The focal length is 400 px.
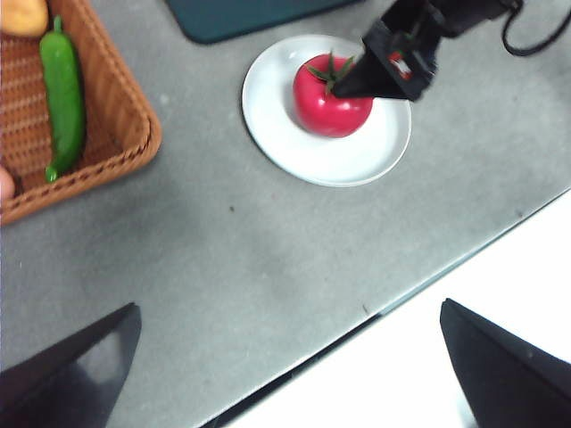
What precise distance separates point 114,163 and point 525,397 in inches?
12.24

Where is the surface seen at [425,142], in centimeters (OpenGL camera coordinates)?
(15.2, 8.3, -46.6)

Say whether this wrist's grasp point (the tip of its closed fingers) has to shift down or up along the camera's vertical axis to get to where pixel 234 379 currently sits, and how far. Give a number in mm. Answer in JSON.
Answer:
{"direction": "down", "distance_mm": 108}

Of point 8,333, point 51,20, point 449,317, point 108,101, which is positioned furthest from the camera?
point 51,20

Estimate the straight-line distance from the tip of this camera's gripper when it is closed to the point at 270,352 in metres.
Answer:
0.247

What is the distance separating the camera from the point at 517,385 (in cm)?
8.6

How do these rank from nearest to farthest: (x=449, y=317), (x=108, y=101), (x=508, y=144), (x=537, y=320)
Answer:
(x=449, y=317), (x=108, y=101), (x=537, y=320), (x=508, y=144)

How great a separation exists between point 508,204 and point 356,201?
18.2 cm

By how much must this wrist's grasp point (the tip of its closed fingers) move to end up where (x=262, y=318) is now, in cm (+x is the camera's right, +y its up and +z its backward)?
(-2.7, -6.3, -23.7)

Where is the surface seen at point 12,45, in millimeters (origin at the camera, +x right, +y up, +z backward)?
(-268, 162, -388)

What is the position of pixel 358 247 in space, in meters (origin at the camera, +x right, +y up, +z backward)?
(0.066, -0.033, -0.403)

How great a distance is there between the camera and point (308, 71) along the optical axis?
0.402 meters

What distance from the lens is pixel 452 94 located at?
0.498 m

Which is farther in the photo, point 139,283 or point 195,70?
point 195,70

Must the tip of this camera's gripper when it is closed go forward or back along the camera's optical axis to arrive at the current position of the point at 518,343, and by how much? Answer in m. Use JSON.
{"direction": "back", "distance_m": 0.031}

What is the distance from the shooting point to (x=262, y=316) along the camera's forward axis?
0.361 m

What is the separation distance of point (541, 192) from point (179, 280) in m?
0.416

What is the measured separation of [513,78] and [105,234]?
522mm

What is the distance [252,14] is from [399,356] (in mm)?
401

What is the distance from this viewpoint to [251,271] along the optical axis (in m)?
0.372

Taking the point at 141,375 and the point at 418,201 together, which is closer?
the point at 141,375

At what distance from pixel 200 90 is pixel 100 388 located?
373 mm

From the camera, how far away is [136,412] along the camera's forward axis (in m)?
0.316

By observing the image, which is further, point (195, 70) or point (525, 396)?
point (195, 70)

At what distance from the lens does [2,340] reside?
0.313m

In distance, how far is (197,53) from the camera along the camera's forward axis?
1.452ft

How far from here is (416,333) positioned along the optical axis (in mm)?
385
